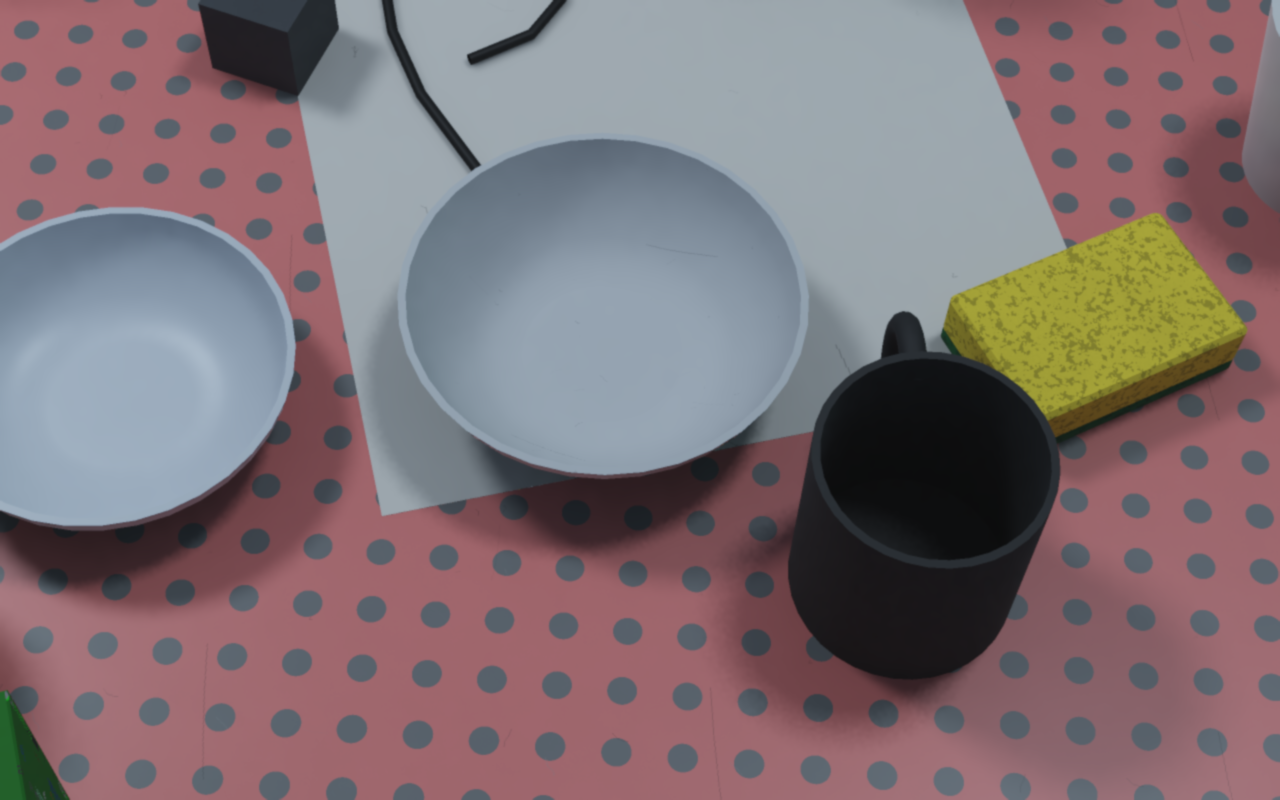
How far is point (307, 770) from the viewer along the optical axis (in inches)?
29.36

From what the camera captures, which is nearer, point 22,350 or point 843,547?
point 843,547

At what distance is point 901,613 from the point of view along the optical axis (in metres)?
0.72

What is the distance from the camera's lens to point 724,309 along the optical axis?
83.9 centimetres

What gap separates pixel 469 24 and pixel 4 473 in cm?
28.7

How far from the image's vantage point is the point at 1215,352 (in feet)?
2.70

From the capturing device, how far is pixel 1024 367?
2.651 ft

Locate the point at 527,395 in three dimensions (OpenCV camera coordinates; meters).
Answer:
(-0.044, -0.002, 0.823)

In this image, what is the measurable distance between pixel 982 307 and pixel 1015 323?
1.4cm

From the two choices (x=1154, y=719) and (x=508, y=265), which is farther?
(x=508, y=265)

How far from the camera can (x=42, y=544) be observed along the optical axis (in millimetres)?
789

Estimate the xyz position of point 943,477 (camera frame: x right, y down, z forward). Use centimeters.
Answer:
(11.5, 2.9, 80.0)

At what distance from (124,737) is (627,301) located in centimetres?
25.9

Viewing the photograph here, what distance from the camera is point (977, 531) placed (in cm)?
79.8

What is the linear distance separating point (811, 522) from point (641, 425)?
11.1 centimetres

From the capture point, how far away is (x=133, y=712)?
0.76 m

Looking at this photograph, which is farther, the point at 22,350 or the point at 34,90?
the point at 34,90
